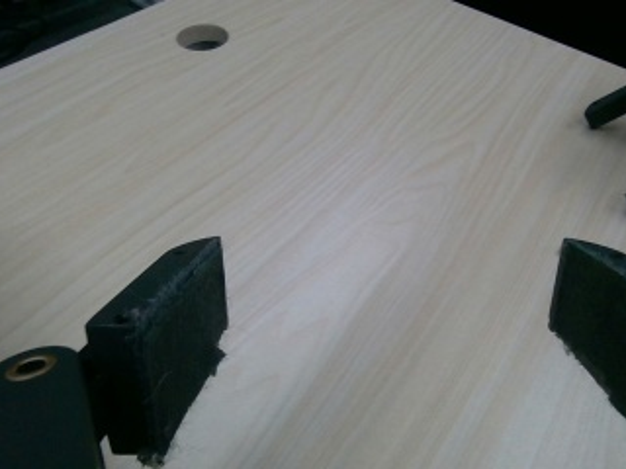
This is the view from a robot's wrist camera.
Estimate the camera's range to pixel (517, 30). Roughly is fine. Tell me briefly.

Pixel (517, 30) is at a depth of 18 inches.

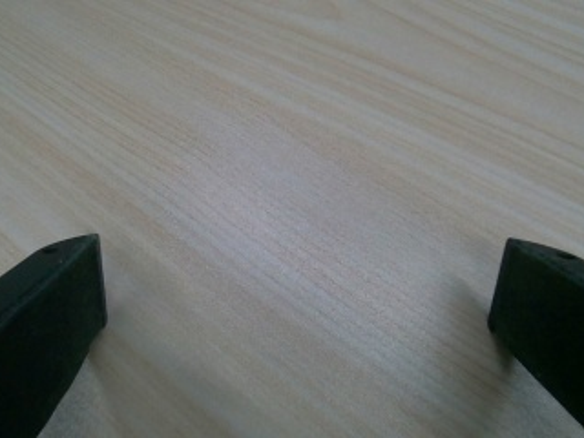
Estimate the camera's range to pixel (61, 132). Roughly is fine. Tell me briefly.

Pixel (61, 132) is at a depth of 5 inches.

